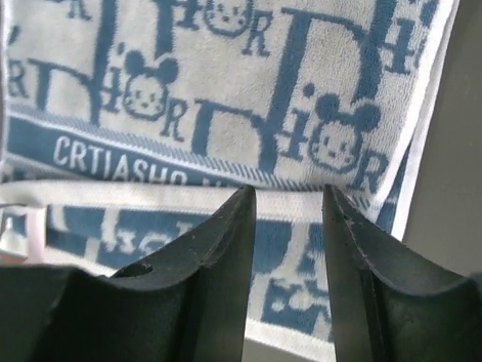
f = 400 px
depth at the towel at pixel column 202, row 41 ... 8.4 inches
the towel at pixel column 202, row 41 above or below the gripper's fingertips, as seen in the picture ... above
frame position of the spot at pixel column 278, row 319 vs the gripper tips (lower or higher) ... lower
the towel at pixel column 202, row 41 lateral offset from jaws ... 1.9 inches to the left
